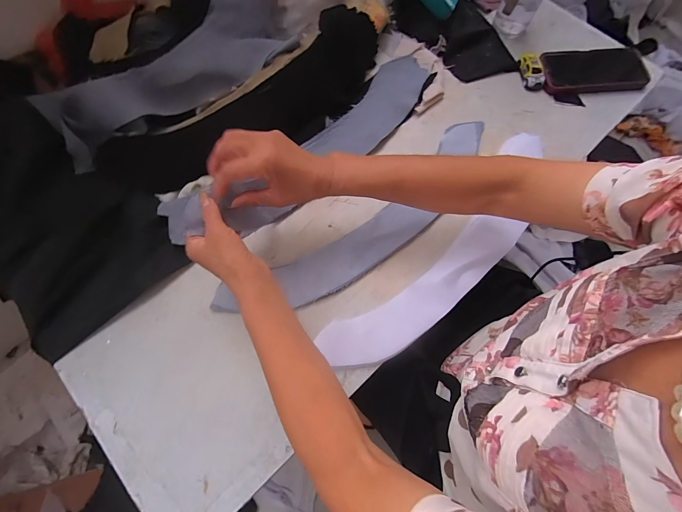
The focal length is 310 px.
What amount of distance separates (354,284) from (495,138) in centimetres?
32.3

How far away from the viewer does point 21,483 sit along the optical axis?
725 millimetres

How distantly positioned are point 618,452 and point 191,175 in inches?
21.97

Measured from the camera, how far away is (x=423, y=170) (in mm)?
341

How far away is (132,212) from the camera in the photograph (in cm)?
44.4

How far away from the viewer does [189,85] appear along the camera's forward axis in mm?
433

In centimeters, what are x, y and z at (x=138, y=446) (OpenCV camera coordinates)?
(-24.1, 22.7, 37.3)

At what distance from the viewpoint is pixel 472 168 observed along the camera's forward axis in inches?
13.18

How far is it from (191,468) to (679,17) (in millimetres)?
1880

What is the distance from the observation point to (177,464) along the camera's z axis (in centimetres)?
36.7

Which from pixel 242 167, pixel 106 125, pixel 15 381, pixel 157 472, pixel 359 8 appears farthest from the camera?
pixel 15 381

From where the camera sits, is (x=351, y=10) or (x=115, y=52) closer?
(x=115, y=52)

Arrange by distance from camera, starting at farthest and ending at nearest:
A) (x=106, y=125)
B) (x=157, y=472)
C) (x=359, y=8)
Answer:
(x=359, y=8) → (x=106, y=125) → (x=157, y=472)

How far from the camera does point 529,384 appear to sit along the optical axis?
261 mm

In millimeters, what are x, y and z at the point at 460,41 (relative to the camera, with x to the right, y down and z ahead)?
(206, -368, 537)

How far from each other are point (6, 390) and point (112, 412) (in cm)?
73.1

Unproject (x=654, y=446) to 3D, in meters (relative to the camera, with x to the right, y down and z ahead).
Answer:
(0.157, 0.096, 0.157)

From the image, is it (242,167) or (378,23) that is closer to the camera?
(242,167)

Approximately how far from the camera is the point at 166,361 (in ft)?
1.31

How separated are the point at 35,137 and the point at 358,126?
1.573 ft

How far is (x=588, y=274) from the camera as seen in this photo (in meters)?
0.27

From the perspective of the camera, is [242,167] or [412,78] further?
[412,78]

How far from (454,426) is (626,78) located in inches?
23.83
